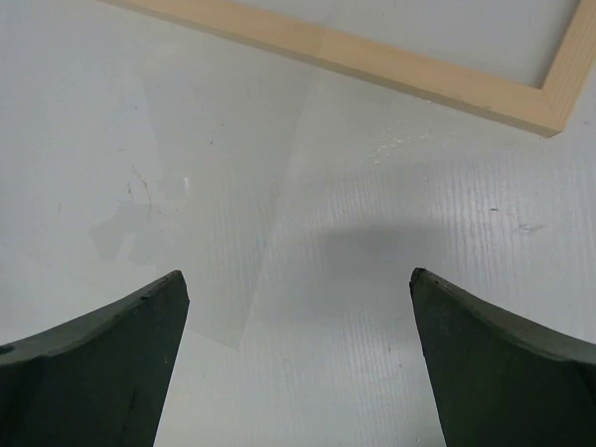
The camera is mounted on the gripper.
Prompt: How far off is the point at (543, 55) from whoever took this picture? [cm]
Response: Roughly 24.3 cm.

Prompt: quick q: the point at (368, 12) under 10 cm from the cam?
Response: no

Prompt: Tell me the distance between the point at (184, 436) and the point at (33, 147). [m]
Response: It's about 0.291 m.

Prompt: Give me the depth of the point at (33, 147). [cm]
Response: That's 35.6 cm.

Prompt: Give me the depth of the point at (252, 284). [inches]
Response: 11.8 in from the camera.

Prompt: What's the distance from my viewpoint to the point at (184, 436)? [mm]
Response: It's roughly 321 mm from the lens.

